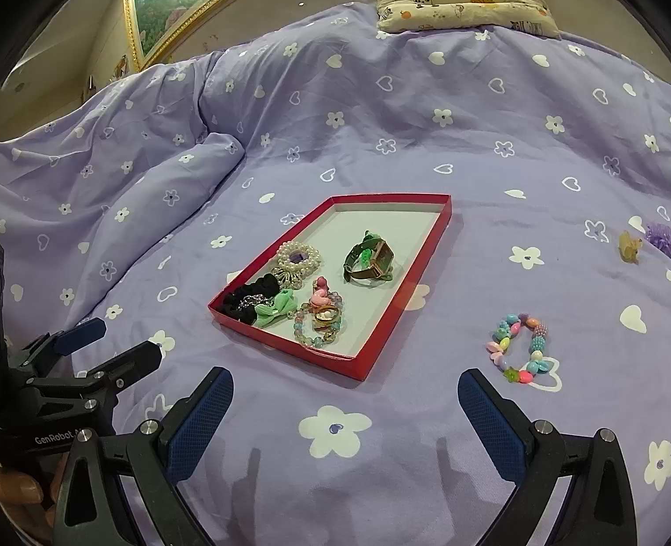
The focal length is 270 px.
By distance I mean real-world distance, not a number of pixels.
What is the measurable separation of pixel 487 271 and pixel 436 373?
5.28 inches

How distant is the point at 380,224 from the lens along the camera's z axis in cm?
38.7

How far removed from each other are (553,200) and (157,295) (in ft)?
2.13

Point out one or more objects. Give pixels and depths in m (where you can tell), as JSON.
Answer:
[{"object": "pastel bead bracelet", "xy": [518, 348]}, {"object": "red tray", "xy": [430, 244], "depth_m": 0.286}, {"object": "small yellow charm", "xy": [629, 247]}]

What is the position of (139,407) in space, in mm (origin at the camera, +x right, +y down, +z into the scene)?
(-173, 113, 168)

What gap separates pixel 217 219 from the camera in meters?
0.57

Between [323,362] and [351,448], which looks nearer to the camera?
[351,448]

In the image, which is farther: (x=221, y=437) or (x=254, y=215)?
(x=254, y=215)

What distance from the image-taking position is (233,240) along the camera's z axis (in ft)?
1.53

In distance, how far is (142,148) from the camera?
0.63 meters

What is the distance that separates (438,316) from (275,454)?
6.64 inches

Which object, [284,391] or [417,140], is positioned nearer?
[284,391]

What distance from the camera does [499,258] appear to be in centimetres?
25.7

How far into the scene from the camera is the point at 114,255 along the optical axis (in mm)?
474

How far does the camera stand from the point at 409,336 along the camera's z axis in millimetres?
212

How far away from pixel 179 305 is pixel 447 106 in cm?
61.1

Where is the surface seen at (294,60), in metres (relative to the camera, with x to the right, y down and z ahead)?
(-0.107, -0.535, 0.518)

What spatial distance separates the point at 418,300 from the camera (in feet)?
0.80
